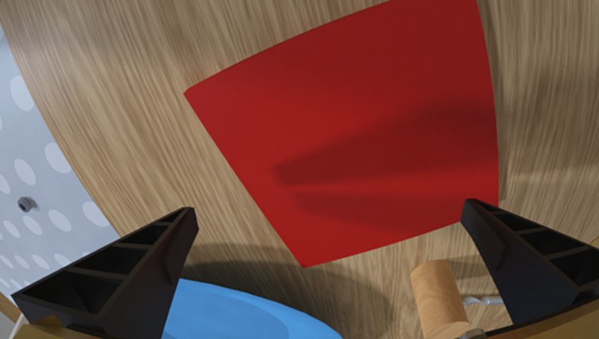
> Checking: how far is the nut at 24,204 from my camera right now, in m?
Depth: 0.147 m.
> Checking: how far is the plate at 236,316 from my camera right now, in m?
Depth: 0.199 m.
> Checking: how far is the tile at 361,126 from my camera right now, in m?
Depth: 0.110 m.
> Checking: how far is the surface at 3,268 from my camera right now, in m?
Depth: 0.220 m.
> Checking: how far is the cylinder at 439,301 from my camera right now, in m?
Depth: 0.141 m.
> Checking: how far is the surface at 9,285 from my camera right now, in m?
Depth: 0.247 m.
